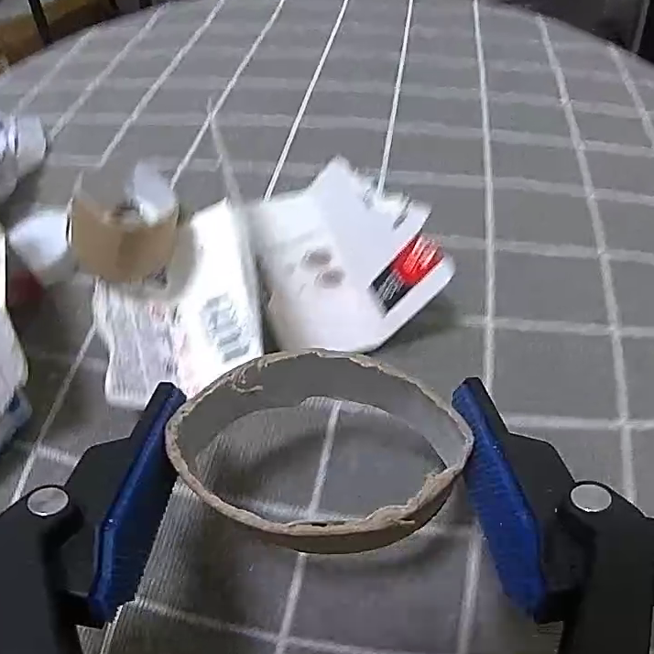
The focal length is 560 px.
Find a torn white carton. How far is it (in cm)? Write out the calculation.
Position in the image: (347, 259)
Endpoints: (268, 292), (424, 223)
Size in the image = sqrt((424 - 268)**2 + (292 - 223)**2) = 171 px
Actual size ~ 5.4 cm
Distance = focal length * actual size / size in the image = 560 * 5.4 / 171 = 17.7 cm
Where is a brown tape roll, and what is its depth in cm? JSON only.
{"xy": [276, 379], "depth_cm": 12.9}
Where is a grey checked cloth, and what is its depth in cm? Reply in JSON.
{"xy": [648, 301], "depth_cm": 16.3}
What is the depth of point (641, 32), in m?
1.24
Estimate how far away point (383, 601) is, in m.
0.11
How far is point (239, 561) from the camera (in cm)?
12.0
